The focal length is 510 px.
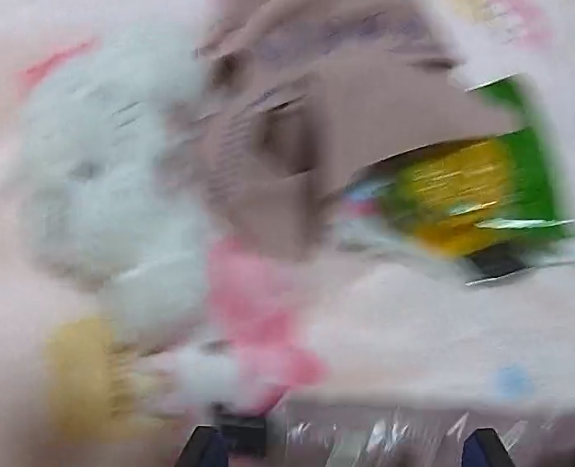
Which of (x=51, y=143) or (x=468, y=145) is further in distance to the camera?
(x=468, y=145)

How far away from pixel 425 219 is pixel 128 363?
13.4 cm

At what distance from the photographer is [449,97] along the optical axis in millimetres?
224

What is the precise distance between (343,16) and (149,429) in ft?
0.66

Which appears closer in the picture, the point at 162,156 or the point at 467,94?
the point at 162,156

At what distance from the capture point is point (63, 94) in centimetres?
12.8

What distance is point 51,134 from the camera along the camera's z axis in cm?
12.3

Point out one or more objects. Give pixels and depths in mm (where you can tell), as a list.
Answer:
- mauve tube (410, 440)
- mauve garment (344, 85): 186 mm
- white plush (113, 167): 129 mm
- green snack bag (476, 184): 215 mm

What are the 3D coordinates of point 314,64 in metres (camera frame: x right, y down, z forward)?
(0.009, -0.065, 0.187)

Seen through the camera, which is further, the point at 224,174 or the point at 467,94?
the point at 467,94

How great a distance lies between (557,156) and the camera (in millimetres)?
290

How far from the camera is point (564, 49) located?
13.80 inches

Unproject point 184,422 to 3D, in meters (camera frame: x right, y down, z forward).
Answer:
(-0.031, 0.054, 0.137)

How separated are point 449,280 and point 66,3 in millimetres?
194

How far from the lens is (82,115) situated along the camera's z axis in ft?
0.42

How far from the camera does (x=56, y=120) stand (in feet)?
0.41

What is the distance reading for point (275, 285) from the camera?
0.554ft

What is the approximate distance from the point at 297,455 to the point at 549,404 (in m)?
0.13
